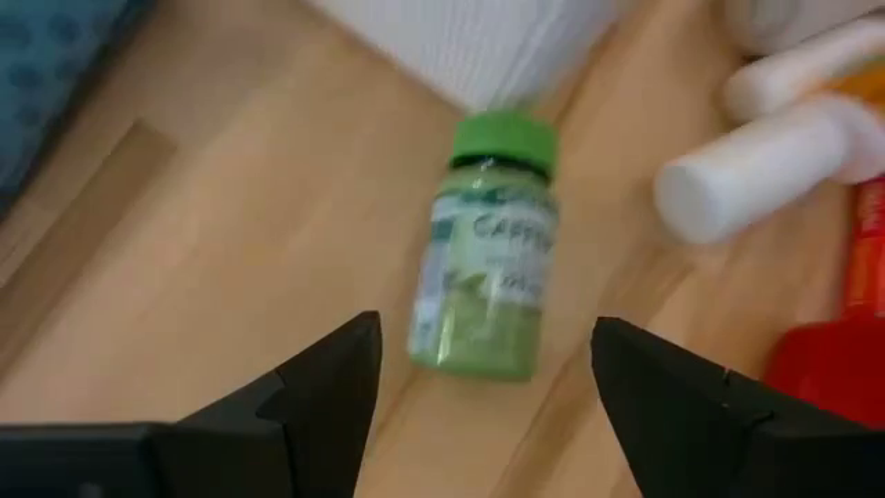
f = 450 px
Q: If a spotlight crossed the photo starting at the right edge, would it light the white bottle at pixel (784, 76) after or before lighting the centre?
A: Before
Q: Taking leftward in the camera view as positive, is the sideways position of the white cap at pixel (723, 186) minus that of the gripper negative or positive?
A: Negative
